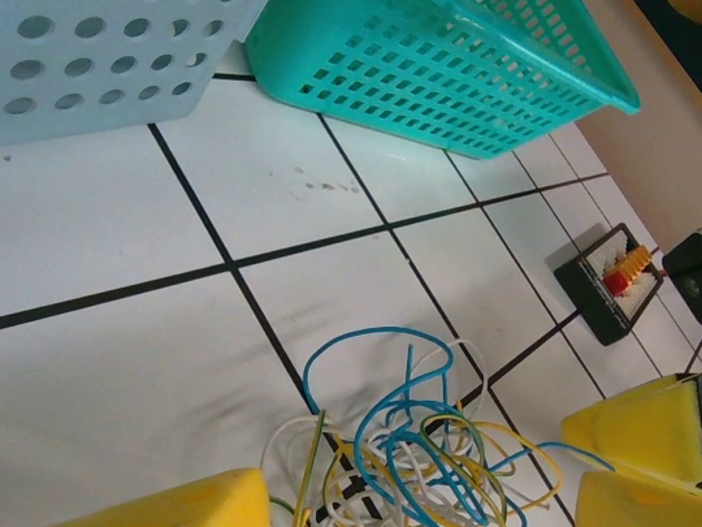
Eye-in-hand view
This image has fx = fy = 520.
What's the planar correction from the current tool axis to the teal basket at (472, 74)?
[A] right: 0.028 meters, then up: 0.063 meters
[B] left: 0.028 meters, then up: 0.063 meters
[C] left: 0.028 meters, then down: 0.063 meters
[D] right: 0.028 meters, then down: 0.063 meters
A
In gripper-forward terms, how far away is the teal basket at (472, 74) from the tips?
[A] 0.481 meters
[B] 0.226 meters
B
